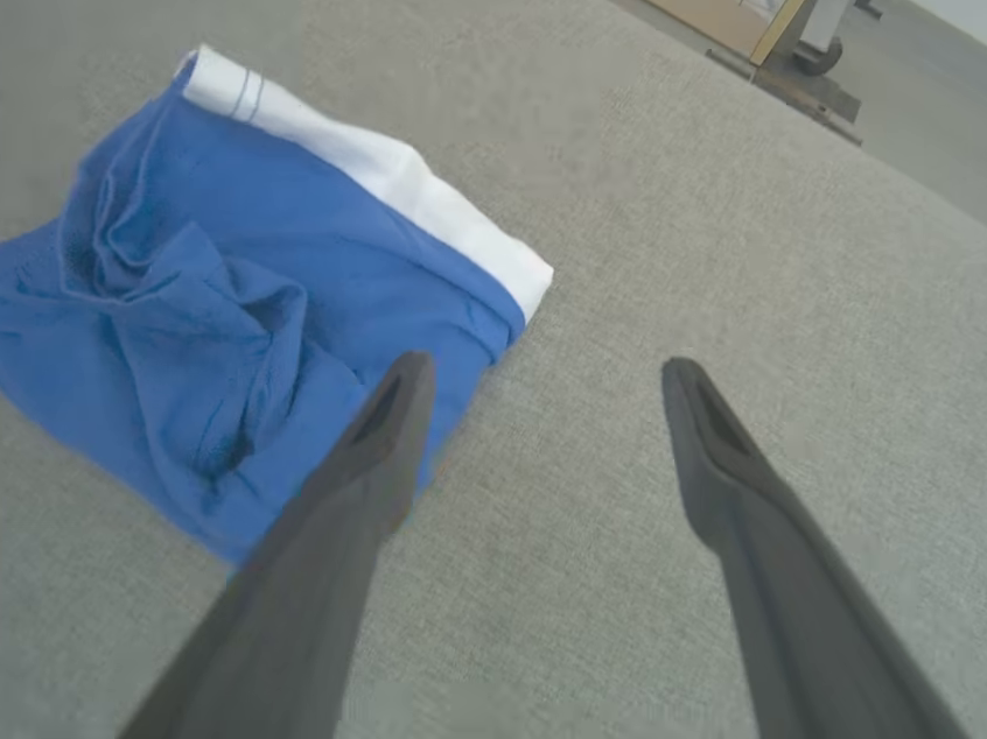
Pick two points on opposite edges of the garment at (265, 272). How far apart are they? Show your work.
Actual span ≈ 13.7 cm
Edge pixels: (119, 477), (368, 130)
Span in pixels = √((368 - 119)² + (477 - 130)²) = 427 px
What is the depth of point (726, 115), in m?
0.314
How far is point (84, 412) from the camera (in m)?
0.175
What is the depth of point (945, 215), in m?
0.320
